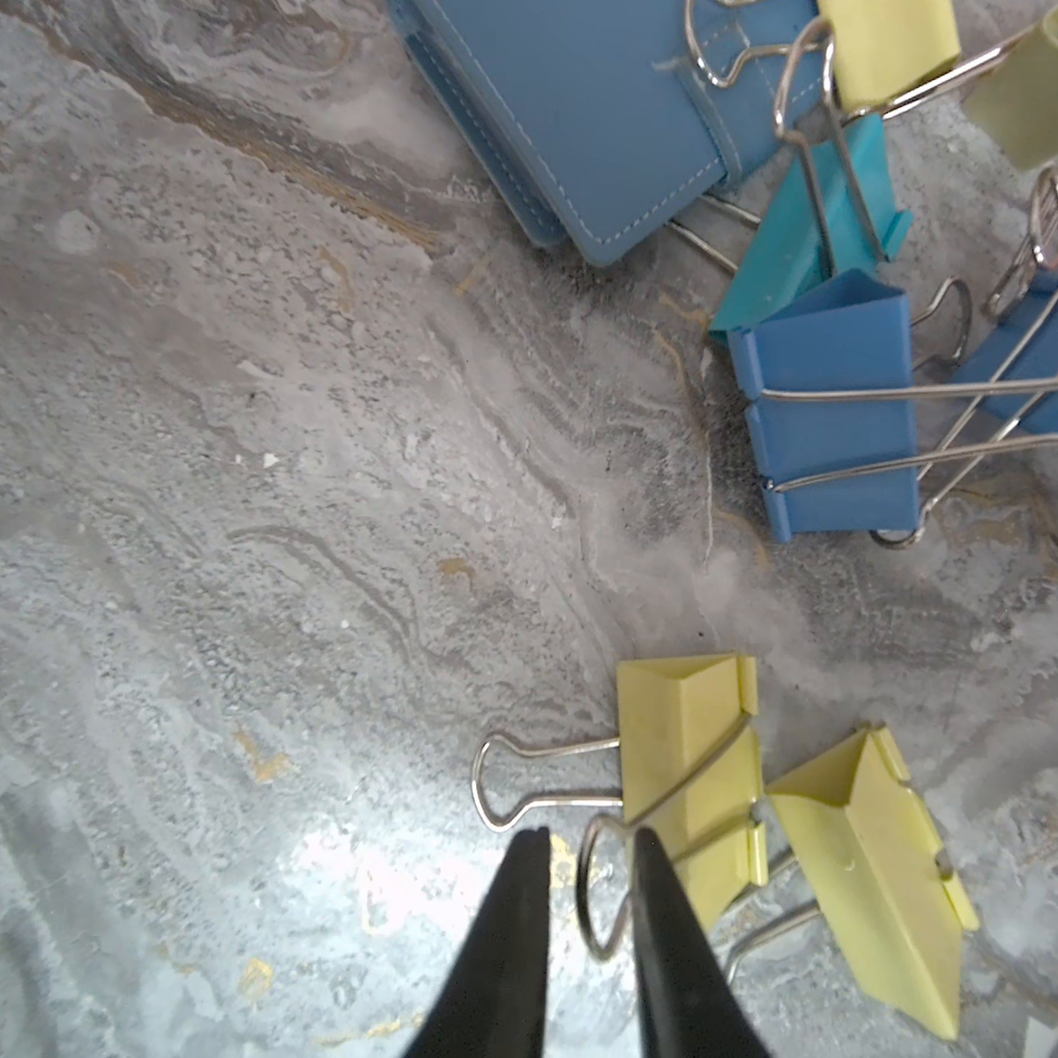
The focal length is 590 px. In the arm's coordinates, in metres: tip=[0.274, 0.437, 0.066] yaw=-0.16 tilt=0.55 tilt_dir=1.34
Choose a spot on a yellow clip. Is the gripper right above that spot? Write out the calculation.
Yellow clip: at (685, 759)
Spot straight below the gripper: (586, 760)
Offset right in the picture ≈ 0.020 m
Offset up in the picture ≈ 0.006 m
Picture right, in the arm's axes = (cos(yaw), sin(yaw)) = (cos(-0.16), sin(-0.16)) = (0.987, -0.159)
Picture up, in the arm's axes = (-sin(yaw), cos(yaw)) = (0.159, 0.987)
Move = offset right × picture right + offset up × picture up = 0.020 × (0.987, -0.159) + 0.006 × (0.159, 0.987) = (0.021, 0.003) m
Goal = tip + move = (0.274, 0.437) + (0.021, 0.003) = (0.295, 0.440) m
Length of the move = √(0.021² + 0.003²) = 0.021 m
Lined up (within 0.02 m)? 0.021 ≥ 0.02, so no
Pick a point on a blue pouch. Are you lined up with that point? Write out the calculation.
Blue pouch: at (586, 118)
Spot straight below the gripper: (586, 760)
Offset right in the picture ≈ -0.001 m
Offset up in the picture ≈ 0.139 m
Picture right, in the arm's axes = (cos(yaw), sin(yaw)) = (cos(-0.16), sin(-0.16)) = (0.987, -0.159)
Picture up, in the arm's axes = (-sin(yaw), cos(yaw)) = (0.159, 0.987)
Move = offset right × picture right + offset up × picture up = -0.001 × (0.987, -0.159) + 0.139 × (0.159, 0.987) = (0.021, 0.137) m
Goal = tip + move = (0.274, 0.437) + (0.021, 0.137) = (0.295, 0.574) m
Length of the move = √(0.021² + 0.137²) = 0.139 m
Lined up (within 0.02 m)? 0.139 ≥ 0.02, so no
